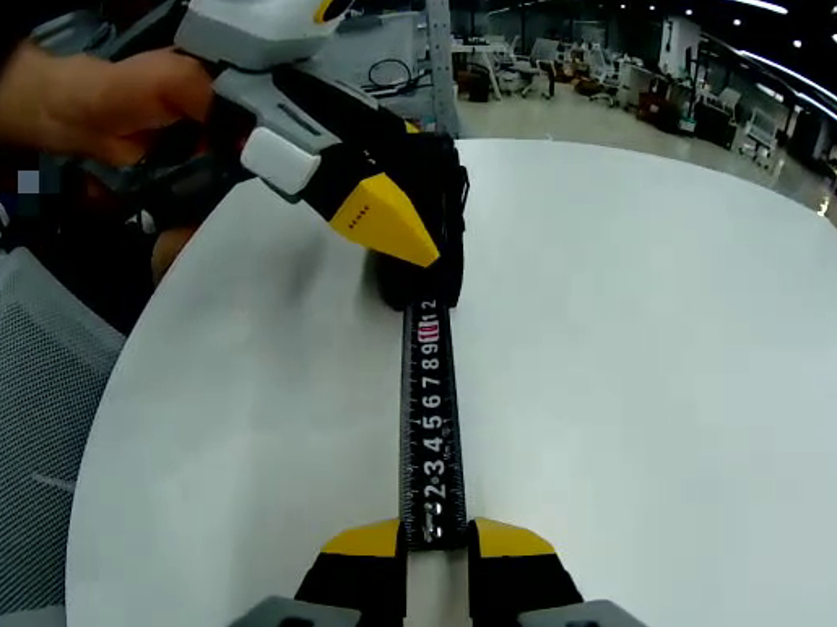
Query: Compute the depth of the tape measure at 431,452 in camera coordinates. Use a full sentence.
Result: Relative to the camera, the tape measure at 431,452 sits at a depth of 12.7 centimetres.
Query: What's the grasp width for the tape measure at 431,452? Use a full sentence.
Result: From the image, the width of the tape measure at 431,452 is estimated at 2.2 centimetres.
